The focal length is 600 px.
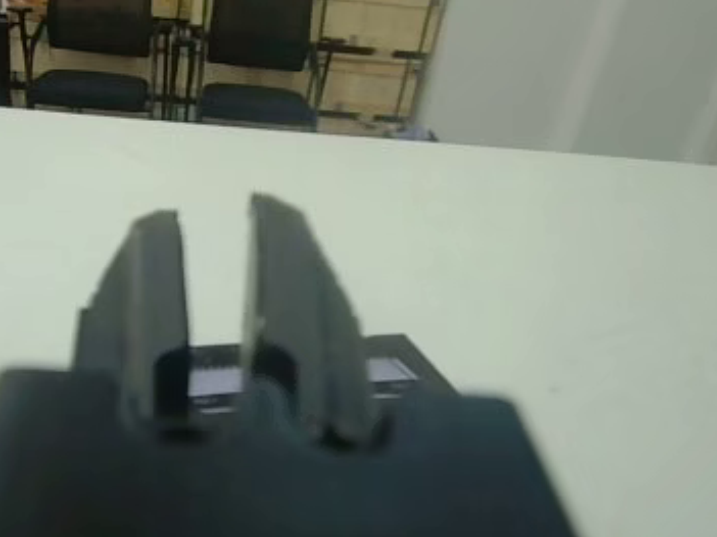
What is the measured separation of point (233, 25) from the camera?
229.8 centimetres

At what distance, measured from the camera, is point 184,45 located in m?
2.380

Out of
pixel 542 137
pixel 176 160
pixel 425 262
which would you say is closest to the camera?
pixel 425 262

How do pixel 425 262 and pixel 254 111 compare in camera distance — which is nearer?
pixel 425 262

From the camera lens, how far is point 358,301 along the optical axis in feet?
1.114

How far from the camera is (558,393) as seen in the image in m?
0.302

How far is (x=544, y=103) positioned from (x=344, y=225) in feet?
7.698

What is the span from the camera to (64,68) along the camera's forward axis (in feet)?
7.049

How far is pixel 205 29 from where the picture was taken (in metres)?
2.286

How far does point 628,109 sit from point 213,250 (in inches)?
97.19

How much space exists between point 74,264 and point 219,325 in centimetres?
9.8

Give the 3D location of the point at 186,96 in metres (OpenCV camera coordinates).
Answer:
(-0.698, -0.716, 2.414)

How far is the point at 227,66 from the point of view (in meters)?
2.413

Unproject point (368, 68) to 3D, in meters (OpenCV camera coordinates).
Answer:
(0.039, -0.855, 2.654)

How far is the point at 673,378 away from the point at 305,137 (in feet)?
1.300

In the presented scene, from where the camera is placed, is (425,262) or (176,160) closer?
(425,262)

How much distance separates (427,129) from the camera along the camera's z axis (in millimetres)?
2680

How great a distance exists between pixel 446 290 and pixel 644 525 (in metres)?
0.163

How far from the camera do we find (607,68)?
2.448 metres

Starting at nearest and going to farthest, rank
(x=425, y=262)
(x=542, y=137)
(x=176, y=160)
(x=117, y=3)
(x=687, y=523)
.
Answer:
(x=687, y=523) → (x=425, y=262) → (x=176, y=160) → (x=117, y=3) → (x=542, y=137)

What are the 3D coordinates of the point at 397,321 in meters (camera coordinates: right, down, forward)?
(0.019, 0.028, 0.328)

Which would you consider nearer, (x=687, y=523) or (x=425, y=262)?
(x=687, y=523)

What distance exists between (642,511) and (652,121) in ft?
8.416
